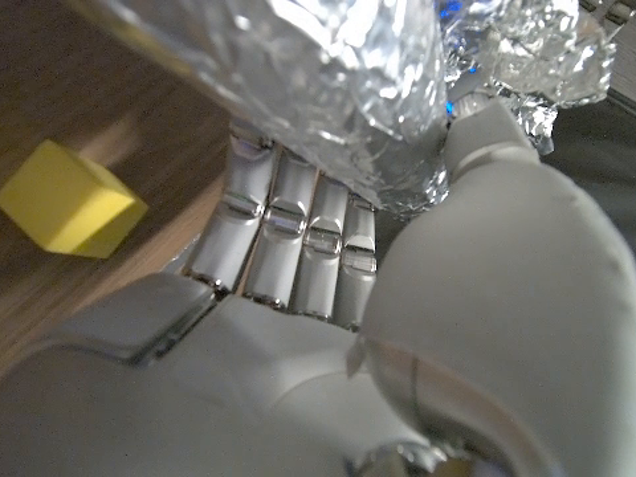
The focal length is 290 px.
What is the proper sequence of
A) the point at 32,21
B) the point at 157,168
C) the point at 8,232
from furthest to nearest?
the point at 157,168, the point at 8,232, the point at 32,21

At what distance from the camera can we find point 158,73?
0.421 ft

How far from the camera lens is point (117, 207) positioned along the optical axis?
113mm

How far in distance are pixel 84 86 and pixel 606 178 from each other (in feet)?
3.005

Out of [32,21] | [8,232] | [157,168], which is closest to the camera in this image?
[32,21]

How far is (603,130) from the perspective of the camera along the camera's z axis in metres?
0.679

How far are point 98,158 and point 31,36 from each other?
0.044m

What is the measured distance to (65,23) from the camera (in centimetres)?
9.6

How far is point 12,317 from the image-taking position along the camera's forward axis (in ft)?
0.457

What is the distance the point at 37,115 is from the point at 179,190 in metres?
0.076

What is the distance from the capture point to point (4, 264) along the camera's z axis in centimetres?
12.3

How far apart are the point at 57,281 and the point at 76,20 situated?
0.345 ft

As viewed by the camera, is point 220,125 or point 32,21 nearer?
point 32,21

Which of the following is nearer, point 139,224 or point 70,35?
point 70,35

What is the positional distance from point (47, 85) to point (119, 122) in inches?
1.03

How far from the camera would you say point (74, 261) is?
14.8 centimetres

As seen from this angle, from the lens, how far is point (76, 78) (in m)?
0.106

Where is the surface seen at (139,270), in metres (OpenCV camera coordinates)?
(-0.108, 0.019, 0.191)

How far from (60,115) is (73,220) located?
34 millimetres

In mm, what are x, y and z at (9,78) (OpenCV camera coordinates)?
(-87, -42, 94)

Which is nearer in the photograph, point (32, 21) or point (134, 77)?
point (32, 21)

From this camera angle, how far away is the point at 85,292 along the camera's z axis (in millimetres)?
165

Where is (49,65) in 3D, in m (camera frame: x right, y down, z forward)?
(-0.081, -0.048, 0.099)
